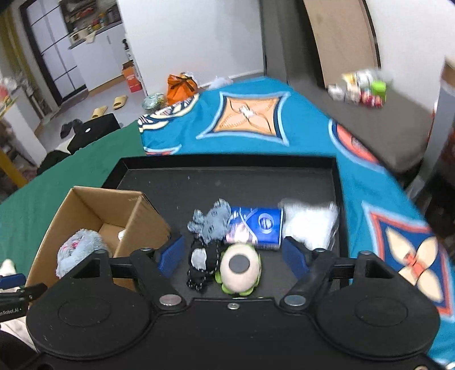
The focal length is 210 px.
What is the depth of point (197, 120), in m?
0.463
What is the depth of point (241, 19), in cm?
111.1
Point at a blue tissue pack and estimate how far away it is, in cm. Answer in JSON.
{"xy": [258, 228], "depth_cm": 25.8}
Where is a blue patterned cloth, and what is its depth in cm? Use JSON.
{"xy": [259, 114], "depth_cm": 44.3}
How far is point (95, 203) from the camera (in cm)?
26.6
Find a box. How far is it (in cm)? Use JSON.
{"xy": [128, 73], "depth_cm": 159.4}
